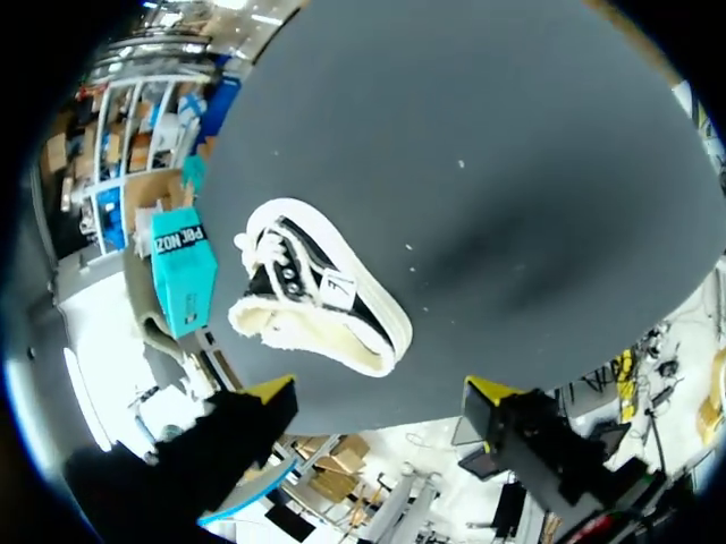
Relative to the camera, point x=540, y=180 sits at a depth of 5.9 inches.
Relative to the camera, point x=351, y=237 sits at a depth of 10.4 inches.
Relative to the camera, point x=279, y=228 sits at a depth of 9.6 inches.
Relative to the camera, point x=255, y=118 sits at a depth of 11.2 inches.
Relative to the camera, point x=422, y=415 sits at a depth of 11.7 inches.
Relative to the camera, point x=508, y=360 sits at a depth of 8.4 inches.
